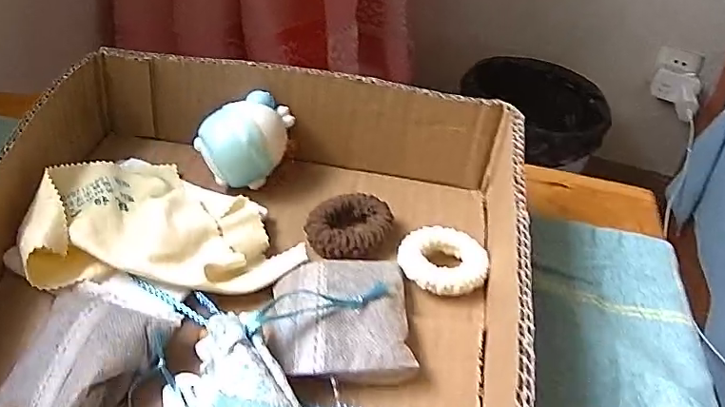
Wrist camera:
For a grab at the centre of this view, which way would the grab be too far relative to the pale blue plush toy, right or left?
right

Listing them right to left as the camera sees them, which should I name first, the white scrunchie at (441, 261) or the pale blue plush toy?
the white scrunchie

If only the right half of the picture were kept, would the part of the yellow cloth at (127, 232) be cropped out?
yes

